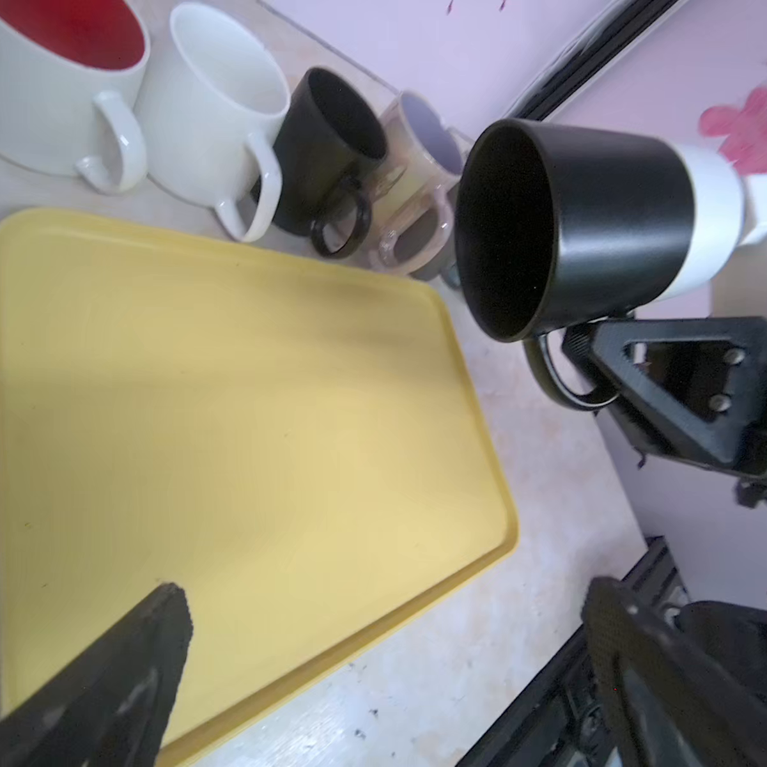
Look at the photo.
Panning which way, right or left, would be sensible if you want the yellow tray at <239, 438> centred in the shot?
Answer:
left
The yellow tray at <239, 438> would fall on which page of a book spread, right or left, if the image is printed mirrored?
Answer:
right
